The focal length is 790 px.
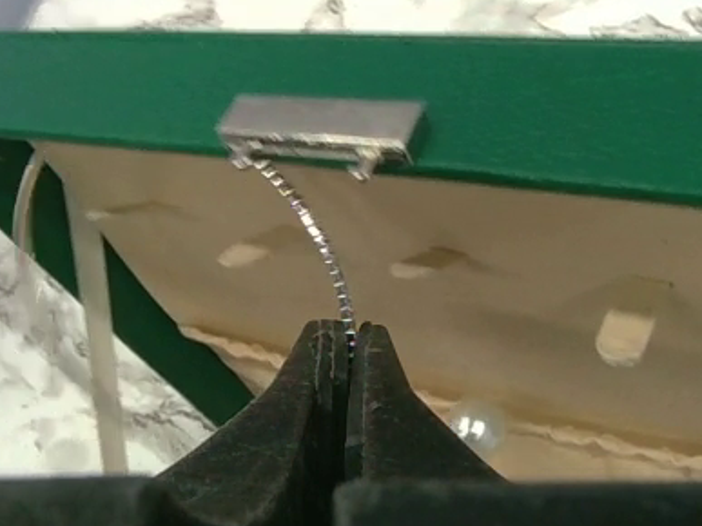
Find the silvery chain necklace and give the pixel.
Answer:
(312, 224)

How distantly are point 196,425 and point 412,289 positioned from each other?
23.0 centimetres

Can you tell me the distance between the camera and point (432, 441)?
0.09 m

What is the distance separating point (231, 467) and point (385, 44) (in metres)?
0.07

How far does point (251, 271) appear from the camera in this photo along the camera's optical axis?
20.5cm

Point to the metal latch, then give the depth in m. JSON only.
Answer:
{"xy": [320, 129], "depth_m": 0.114}

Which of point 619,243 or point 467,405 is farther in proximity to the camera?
point 467,405

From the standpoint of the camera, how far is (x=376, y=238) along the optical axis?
0.16 m

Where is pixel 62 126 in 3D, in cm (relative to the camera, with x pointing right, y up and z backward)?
(-5.2, 2.5, -14.5)

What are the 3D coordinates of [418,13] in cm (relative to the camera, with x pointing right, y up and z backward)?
(3.6, 13.1, -40.9)

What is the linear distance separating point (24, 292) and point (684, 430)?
38.6 centimetres

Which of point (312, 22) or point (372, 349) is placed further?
point (312, 22)

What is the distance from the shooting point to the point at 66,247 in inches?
8.45

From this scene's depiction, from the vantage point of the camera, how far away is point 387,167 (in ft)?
0.36

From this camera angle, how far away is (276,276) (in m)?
0.20

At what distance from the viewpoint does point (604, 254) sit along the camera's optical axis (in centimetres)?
14.0

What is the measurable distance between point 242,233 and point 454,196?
66 millimetres

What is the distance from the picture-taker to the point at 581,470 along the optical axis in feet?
0.68

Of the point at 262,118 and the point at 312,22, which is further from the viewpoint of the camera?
the point at 312,22
